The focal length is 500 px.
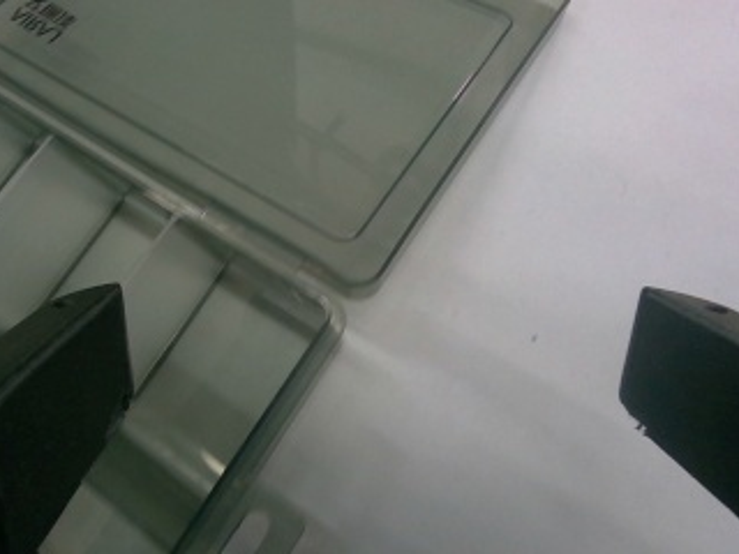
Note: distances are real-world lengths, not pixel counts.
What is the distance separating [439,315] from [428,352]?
12mm

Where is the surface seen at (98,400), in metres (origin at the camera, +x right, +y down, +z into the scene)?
(-0.043, 0.019, 0.075)

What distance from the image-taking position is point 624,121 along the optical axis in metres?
0.17

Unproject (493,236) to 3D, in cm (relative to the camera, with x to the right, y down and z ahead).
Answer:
(3.9, -1.3, 16.2)

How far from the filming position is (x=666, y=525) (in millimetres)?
138

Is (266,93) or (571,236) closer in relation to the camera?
(571,236)

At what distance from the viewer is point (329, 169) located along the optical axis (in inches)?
6.77

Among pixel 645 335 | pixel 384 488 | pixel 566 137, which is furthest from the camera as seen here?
pixel 566 137

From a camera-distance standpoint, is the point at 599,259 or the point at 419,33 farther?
the point at 419,33

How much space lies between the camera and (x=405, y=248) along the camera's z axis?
0.16m

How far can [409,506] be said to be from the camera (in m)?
0.14

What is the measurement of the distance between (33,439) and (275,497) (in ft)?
0.31

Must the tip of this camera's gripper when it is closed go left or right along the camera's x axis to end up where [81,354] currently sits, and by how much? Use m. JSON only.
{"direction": "left", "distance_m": 0.042}

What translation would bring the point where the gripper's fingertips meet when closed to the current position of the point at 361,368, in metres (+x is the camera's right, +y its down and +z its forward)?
(-0.002, 0.019, 0.040)

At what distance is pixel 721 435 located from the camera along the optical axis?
0.08m

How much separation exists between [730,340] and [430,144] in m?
0.12

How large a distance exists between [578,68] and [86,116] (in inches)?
7.04

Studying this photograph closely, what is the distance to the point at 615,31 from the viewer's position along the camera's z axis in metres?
0.18

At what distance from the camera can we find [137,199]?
17.1 cm

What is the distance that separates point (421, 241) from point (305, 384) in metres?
0.06

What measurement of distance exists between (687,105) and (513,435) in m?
0.12

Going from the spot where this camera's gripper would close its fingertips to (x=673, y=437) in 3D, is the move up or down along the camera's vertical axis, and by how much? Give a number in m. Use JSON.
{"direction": "down", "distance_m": 0.018}

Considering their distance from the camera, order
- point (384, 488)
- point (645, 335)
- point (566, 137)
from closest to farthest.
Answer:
point (645, 335) < point (384, 488) < point (566, 137)

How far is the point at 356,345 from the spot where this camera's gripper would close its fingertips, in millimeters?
44

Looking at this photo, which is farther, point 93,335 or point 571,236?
point 571,236

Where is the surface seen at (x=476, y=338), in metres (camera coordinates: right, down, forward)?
(0.032, 0.018, 0.153)

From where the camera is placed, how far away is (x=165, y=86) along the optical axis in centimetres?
18.5
